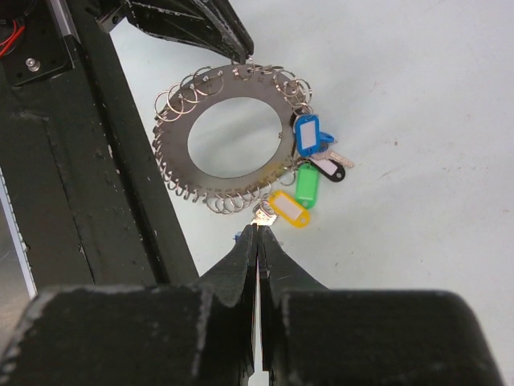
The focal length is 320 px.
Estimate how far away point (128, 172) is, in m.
0.336
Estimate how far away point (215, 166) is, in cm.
33.4
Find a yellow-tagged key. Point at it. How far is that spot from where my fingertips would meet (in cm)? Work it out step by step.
Where the fingertips would meet: at (258, 230), depth: about 14.9 cm
Yellow-tagged key: at (281, 201), depth: about 32.2 cm
Ahead = object depth - fingertip depth = 32.2 - 14.9 = 17.3 cm
Right of the fingertips: about 2.2 cm
Down from the fingertips: about -1.0 cm
Total distance = sqrt(ahead^2 + right^2 + down^2) = sqrt(17.3^2 + 2.2^2 + (-1.0)^2) = 17.5 cm
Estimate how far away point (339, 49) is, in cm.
34.8
